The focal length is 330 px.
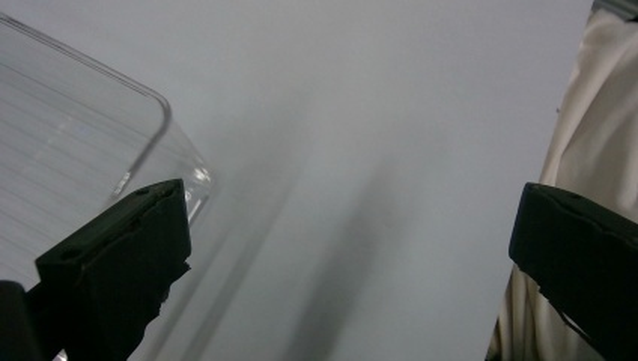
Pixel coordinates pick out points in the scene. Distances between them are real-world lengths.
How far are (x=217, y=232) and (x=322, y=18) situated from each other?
0.524 ft

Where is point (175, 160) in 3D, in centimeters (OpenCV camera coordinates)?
(-8.4, -1.2, 19.1)

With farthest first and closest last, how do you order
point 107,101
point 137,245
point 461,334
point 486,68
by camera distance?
point 486,68
point 107,101
point 461,334
point 137,245

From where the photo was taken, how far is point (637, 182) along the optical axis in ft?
0.696

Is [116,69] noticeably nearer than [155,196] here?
No

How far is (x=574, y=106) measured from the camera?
24.1 centimetres

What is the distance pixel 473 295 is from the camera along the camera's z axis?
180 mm

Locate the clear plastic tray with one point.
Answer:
[91, 142]

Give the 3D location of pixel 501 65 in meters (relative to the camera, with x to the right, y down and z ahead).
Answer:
(0.126, -0.080, 0.224)

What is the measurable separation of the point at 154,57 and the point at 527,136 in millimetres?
246

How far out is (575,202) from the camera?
2.94 inches

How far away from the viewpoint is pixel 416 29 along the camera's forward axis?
229mm

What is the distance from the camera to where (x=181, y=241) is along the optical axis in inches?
3.39

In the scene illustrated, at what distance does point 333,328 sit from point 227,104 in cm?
14.4

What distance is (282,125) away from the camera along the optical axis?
202 mm

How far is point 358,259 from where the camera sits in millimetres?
182

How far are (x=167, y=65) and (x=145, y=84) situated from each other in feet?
0.062
